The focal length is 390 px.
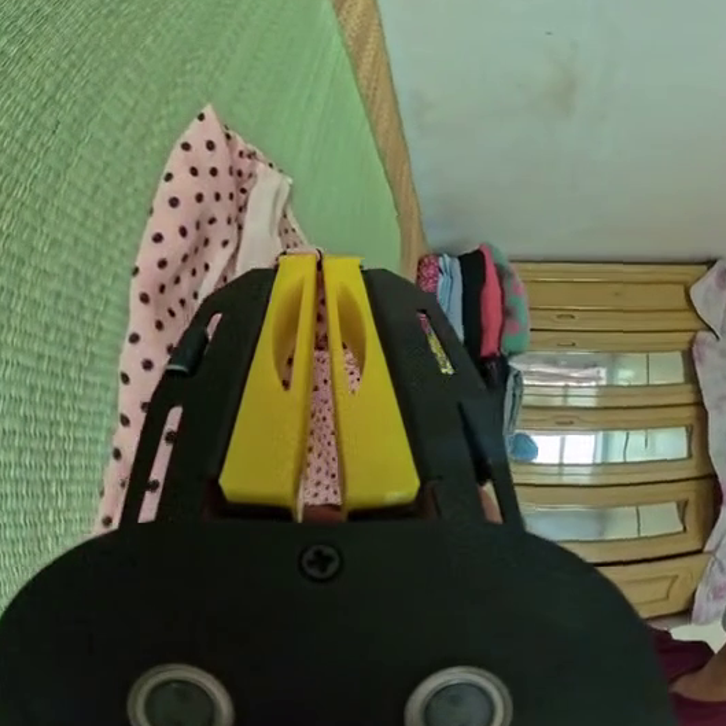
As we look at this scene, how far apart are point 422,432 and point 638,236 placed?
206.8cm

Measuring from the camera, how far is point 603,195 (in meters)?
1.278

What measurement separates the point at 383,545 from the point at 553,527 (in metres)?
2.063

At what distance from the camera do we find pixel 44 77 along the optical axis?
0.103 m

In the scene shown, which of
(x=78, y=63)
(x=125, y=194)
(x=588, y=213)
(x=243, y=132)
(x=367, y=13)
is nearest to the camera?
(x=78, y=63)

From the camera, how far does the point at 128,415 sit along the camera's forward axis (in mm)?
193

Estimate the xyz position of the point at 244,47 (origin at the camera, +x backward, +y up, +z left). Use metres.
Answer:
(-0.248, 0.268, 0.098)

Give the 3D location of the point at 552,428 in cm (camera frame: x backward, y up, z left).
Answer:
(-180.6, -35.2, -92.3)

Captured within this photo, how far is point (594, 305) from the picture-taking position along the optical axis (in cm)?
179.4

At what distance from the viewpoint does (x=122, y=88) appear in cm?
14.9

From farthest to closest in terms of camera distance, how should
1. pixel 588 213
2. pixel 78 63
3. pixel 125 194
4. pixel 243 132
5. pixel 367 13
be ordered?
pixel 588 213
pixel 367 13
pixel 243 132
pixel 125 194
pixel 78 63

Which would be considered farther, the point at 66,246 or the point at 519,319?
the point at 519,319

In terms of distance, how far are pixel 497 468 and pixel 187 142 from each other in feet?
0.811

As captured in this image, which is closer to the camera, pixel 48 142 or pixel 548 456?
pixel 48 142

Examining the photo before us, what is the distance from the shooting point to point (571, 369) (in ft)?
5.945

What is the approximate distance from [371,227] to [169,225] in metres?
0.585

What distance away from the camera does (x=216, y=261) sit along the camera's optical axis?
252 mm

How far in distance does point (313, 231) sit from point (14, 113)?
37.3 centimetres

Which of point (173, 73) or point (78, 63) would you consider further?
point (173, 73)

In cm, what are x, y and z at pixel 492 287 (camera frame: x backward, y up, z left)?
(-145.6, 27.7, -50.8)

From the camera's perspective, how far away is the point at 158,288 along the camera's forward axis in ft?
0.663

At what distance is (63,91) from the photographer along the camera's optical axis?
11.6cm

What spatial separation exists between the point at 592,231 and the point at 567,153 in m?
0.640
